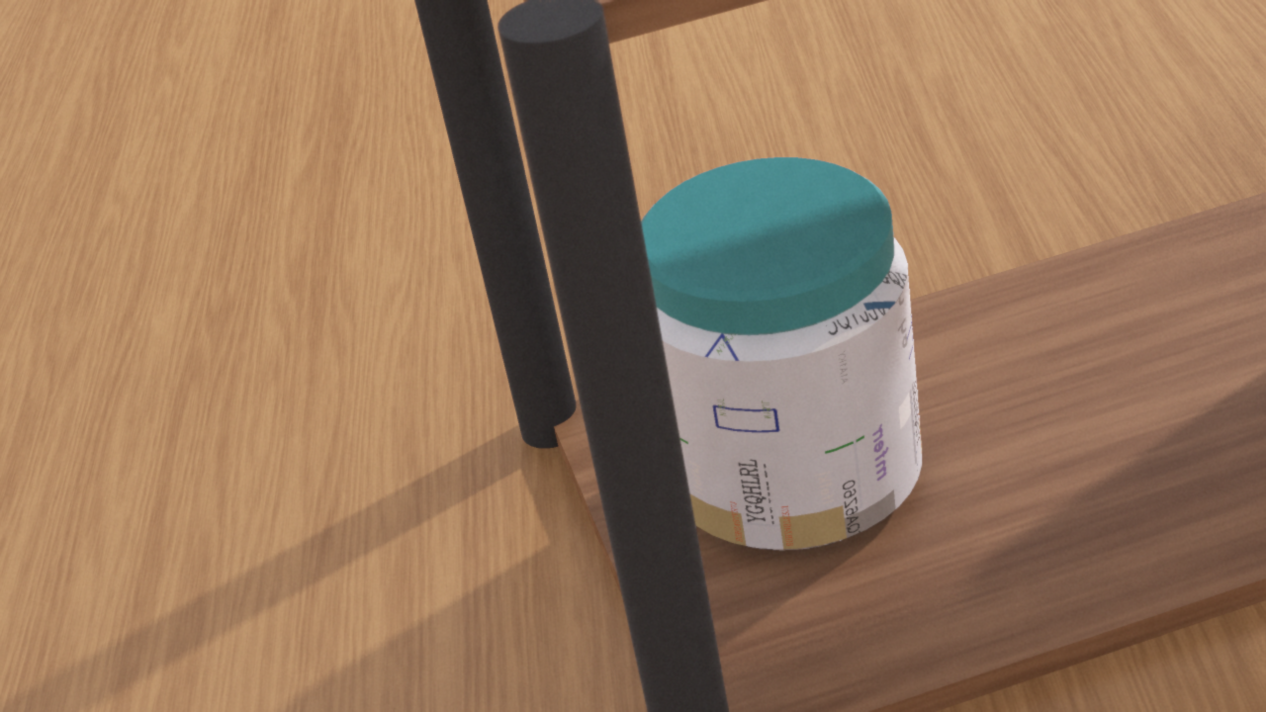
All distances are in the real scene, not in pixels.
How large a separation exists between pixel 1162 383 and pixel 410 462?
25.3cm

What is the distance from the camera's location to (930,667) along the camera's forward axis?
499 millimetres

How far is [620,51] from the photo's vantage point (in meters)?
0.850

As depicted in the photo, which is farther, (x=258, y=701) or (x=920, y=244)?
(x=920, y=244)

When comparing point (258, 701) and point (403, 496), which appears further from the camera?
point (403, 496)

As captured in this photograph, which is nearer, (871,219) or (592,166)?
(592,166)

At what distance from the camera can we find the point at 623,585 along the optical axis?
1.430ft

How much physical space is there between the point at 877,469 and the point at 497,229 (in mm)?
140

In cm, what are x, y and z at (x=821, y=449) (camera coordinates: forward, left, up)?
(51.6, -5.4, -2.7)

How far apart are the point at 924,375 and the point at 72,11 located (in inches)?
23.48

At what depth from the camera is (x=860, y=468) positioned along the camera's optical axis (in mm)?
525

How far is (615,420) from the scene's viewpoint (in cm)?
40.0

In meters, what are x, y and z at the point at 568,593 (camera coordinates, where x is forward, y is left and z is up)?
(0.558, 0.020, -0.074)

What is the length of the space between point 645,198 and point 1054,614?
11.55 inches

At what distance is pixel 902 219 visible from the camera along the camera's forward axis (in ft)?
2.291

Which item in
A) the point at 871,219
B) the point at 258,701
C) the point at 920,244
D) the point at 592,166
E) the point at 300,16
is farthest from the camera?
the point at 300,16

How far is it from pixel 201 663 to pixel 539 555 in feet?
0.361

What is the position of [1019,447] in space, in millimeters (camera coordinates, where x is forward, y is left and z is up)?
(567, -122, -29)

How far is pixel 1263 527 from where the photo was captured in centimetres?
52.3

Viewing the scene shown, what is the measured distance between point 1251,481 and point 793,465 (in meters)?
0.141

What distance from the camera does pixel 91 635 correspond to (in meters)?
0.577

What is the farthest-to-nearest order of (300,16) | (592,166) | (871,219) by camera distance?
(300,16) > (871,219) > (592,166)

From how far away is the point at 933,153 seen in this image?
0.733 m
